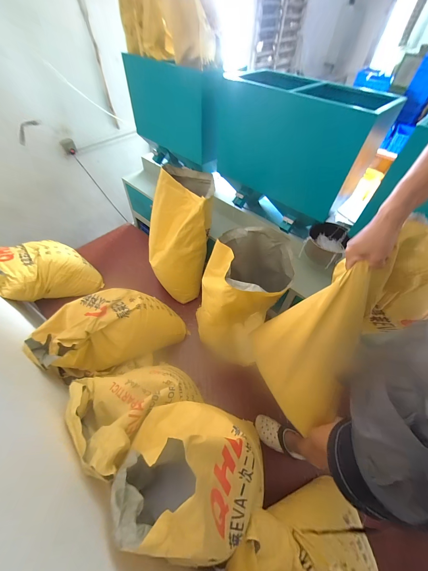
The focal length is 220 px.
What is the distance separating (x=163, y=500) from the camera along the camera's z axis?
52.6cm

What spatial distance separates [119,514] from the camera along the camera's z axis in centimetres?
41.8

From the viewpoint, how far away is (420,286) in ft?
1.65

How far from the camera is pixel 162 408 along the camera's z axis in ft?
2.27

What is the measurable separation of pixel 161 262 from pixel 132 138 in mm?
1120

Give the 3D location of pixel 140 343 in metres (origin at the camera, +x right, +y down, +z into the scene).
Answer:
(-0.324, 0.256, 0.983)

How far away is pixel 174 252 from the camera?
1.14 metres

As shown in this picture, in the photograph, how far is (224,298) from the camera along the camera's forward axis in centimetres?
80.9

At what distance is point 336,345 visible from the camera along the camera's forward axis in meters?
0.57

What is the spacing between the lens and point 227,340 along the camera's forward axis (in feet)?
3.05

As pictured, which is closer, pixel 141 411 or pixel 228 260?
pixel 141 411

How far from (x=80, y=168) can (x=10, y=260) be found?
83.6 centimetres

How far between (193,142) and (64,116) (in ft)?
2.78

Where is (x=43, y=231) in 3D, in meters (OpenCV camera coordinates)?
(-1.243, -0.392, 1.628)

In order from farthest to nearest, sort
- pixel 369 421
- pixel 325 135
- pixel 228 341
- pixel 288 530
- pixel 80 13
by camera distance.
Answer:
pixel 80 13, pixel 325 135, pixel 228 341, pixel 288 530, pixel 369 421

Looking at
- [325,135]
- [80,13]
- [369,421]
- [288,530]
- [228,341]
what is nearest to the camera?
[369,421]

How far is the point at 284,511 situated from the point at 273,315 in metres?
0.72

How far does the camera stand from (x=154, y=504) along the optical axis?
51.6 centimetres

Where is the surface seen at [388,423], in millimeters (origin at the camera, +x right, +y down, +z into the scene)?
(264, 208, 337)

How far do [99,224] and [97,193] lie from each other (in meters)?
0.24

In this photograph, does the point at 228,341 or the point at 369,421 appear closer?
the point at 369,421

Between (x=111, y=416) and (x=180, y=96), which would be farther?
(x=180, y=96)

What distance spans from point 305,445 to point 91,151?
2030 mm
